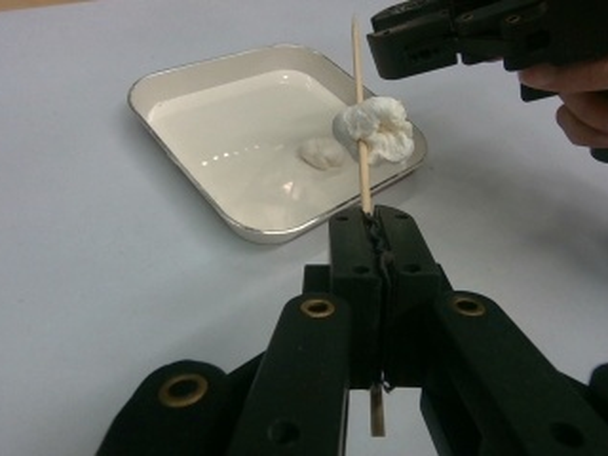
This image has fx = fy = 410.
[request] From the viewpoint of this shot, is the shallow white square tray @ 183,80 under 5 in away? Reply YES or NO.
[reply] NO
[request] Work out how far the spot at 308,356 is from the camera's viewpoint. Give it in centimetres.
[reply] Along the camera's viewing axis, the spot at 308,356 is 6.2 cm out.
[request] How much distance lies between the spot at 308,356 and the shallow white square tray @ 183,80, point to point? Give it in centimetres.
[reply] The real-world distance between the spot at 308,356 and the shallow white square tray @ 183,80 is approximately 26.1 cm.
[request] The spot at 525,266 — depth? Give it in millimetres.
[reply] The spot at 525,266 lies at roughly 240 mm from the camera.
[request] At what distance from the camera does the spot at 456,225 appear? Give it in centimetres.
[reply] Measured from the camera, the spot at 456,225 is 25.3 cm away.
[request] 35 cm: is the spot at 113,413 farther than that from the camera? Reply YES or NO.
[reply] NO
